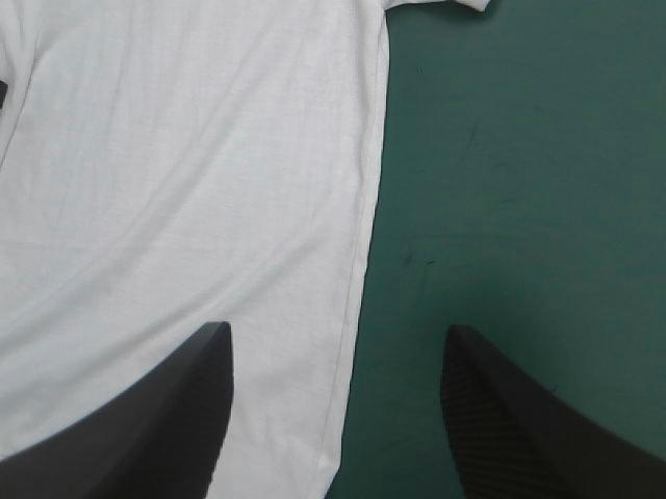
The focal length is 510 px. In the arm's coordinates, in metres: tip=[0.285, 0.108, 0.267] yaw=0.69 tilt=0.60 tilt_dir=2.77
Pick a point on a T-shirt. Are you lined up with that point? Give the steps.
T-shirt: at (190, 142)
Going straight down, the gripper lands at: (434, 330)
Offset right in the picture ≈ -0.164 m
Offset up in the picture ≈ 0.122 m
Picture right, in the arm's axes = (cos(yaw), sin(yaw)) = (cos(0.69), sin(0.69)) = (0.771, 0.637)
Picture up, in the arm's axes = (-sin(yaw), cos(yaw)) = (-0.637, 0.771)
Move = offset right × picture right + offset up × picture up = -0.164 × (0.771, 0.637) + 0.122 × (-0.637, 0.771) = (-0.204, -0.010) m
Target = tip + move = (0.285, 0.108) + (-0.204, -0.010) = (0.081, 0.098) m
Distance to move = √((-0.204)² + (-0.010)²) = 0.204 m
Lined up (within 0.02 m)? 0.204 ≥ 0.02, so no
